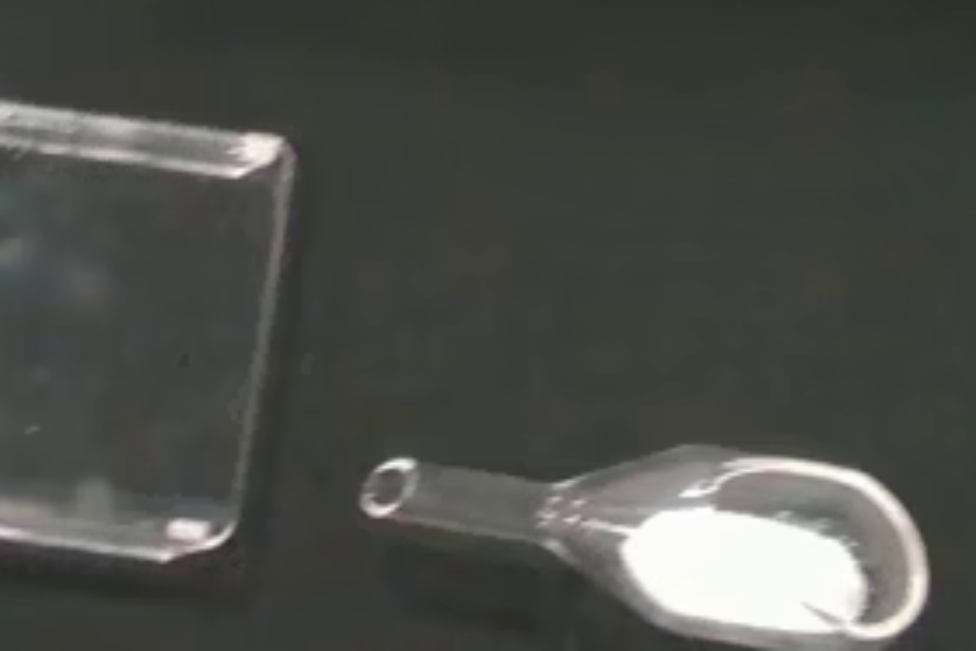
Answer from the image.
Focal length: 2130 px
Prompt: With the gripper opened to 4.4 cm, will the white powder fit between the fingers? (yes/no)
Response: Yes.

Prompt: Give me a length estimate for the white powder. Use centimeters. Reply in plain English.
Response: Roughly 4.7 cm.

